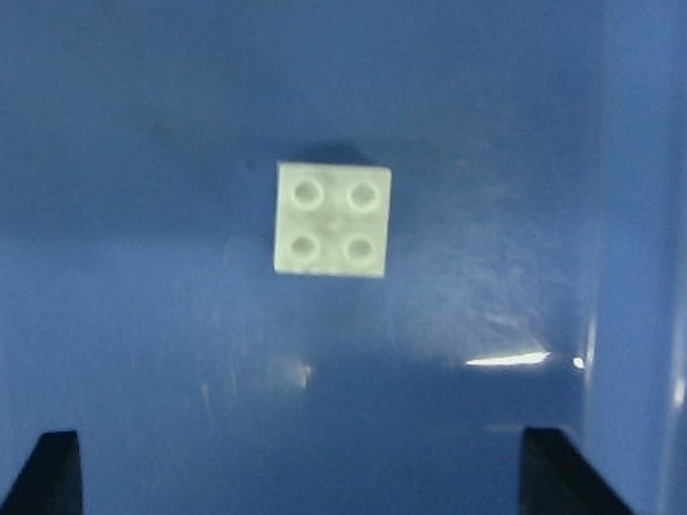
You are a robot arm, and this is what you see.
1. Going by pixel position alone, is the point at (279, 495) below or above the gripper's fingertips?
below
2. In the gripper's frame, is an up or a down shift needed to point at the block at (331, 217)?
up
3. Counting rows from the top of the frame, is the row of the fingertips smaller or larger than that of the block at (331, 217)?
larger
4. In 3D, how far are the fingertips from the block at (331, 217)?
66 mm
